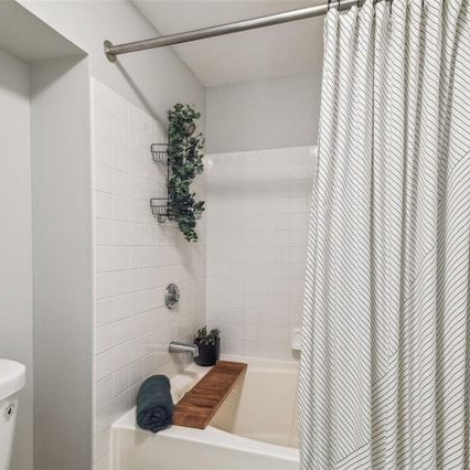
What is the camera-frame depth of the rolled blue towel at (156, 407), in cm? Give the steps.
Edges: (154, 375), (154, 432)
Real size parallel to the image plane ≈ 23.6 cm
Size in the image = 432 − 375 = 57 px
Focal length ≈ 310 px
Depth = focal length × real size ÷ size in the image = 310 × 23.6 ÷ 57 = 128.4 cm
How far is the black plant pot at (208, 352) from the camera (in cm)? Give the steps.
Edges: (206, 338), (206, 366)
Real size parallel to the image plane ≈ 17.9 cm
Size in the image = 366 − 338 = 28 px
Depth = focal length × real size ÷ size in the image = 310 × 17.9 ÷ 28 = 198.2 cm
